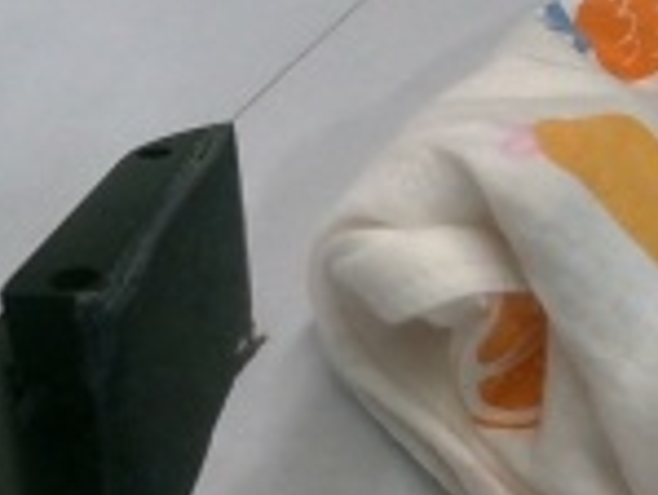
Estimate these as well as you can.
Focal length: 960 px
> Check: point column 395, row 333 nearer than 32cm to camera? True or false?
true
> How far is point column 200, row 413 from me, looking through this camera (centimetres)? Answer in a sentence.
The z-distance from the camera to point column 200, row 413 is 9.6cm.
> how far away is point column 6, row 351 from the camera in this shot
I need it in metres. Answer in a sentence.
Point column 6, row 351 sits 0.079m from the camera.
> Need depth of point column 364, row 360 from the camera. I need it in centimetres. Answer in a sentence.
In this image, the depth of point column 364, row 360 is roughly 14.9cm.
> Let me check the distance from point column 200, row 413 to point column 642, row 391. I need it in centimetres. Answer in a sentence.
The actual distance between point column 200, row 413 and point column 642, row 391 is close to 6.3cm.
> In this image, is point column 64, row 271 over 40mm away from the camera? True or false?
true
